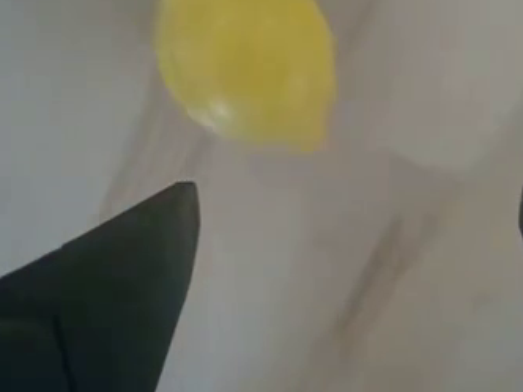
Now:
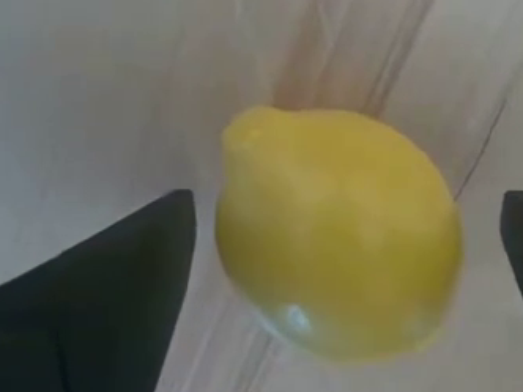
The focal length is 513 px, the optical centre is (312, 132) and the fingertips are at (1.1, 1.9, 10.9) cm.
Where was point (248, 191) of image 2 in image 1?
[183, 16]
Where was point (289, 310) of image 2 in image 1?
[211, 108]
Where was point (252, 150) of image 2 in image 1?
out of view
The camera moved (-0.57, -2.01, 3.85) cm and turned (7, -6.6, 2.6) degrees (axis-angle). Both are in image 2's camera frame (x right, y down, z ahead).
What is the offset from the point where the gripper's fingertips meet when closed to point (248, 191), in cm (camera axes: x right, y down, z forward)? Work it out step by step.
Same point in image 1: (183, 16)
Lens distortion: small
Without the rotation = (183, 16) rotated by (-7, 6.6, -2.6) degrees = (243, 87)
Disparity in y = 87 - 191 = -104 px
Pixels from centre = 87 - 132 = -45 px
Depth = (focal length × move down - pixels from centre × move ahead) / disparity = (513 × (-2.01) - (-45) × 3.85) / (-104) = (-1031.13 - (-173.25)) / (-104) = -857.88 / (-104) = 8.2 cm
Right of the camera = (x - centre x) × depth / focal length = (248 - 312) × 8.2 / 513 = -1.0 cm
Down from the camera = (y - centre y) × depth / focal length = (191 - 132) × 8.2 / 513 = 0.9 cm
Offset = (right, down, depth) - fingertips = (-1.0, 0.9, 8.2) - (1.1, 1.9, 10.9) = (-2.1, -1.0, -2.7) cm
Would closing now pinch that exact spot? maybe
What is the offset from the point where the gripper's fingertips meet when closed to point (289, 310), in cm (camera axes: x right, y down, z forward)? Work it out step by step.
Same point in image 1: (211, 108)
Lens distortion: small
Without the rotation = (211, 108) rotated by (-7, 6.6, -2.6) degrees = (272, 174)
Disparity in y = 174 - 310 = -136 px
Pixels from centre = 174 - 132 = 42 px
Depth = (focal length × move down - pixels from centre × move ahead) / disparity = (513 × (-2.01) - 42 × 3.85) / (-136) = (-1031.13 - 161.7) / (-136) = -1192.83 / (-136) = 8.8 cm
Right of the camera = (x - centre x) × depth / focal length = (289 - 312) × 8.8 / 513 = -0.4 cm
Down from the camera = (y - centre y) × depth / focal length = (310 - 132) × 8.8 / 513 = 3.1 cm
Offset = (right, down, depth) - fingertips = (-0.4, 3.1, 8.8) - (1.1, 1.9, 10.9) = (-1.5, 1.2, -2.1) cm
Would closing now pinch that exact spot? yes
